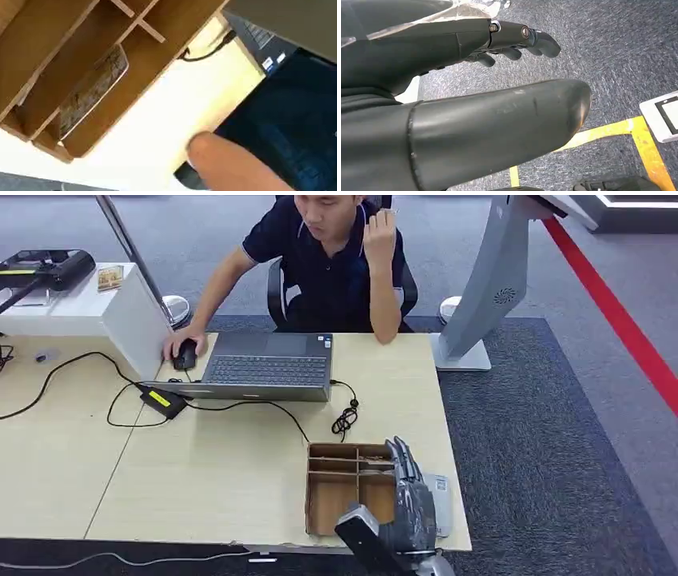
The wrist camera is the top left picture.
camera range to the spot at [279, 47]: 59.9 cm
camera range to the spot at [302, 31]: 32.0 cm
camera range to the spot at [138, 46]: 23.7 cm
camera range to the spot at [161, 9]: 23.8 cm
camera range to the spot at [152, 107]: 50.2 cm
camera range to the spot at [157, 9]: 24.0 cm
